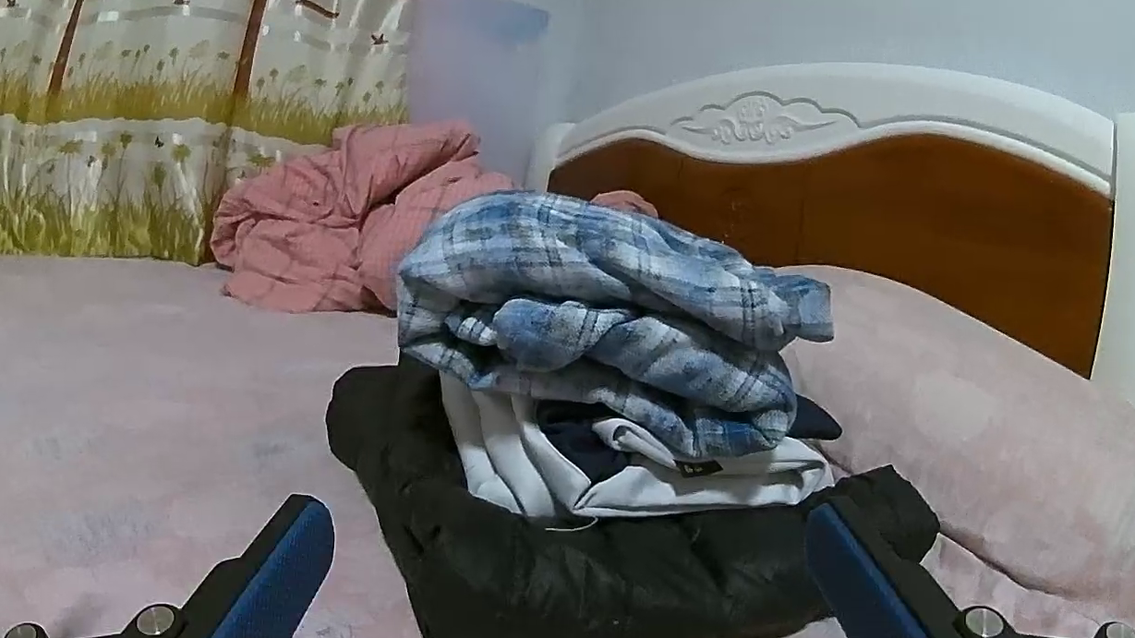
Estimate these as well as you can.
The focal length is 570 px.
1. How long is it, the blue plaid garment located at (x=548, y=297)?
18.6 centimetres
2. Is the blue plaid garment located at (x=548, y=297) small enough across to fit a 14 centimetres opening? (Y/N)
Y
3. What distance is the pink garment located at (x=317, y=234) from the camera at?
95.6 centimetres
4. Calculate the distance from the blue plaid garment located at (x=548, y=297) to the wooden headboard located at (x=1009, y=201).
69.4 centimetres
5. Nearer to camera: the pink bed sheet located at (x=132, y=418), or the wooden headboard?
the pink bed sheet
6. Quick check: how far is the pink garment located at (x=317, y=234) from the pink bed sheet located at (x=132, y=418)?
65.5 centimetres
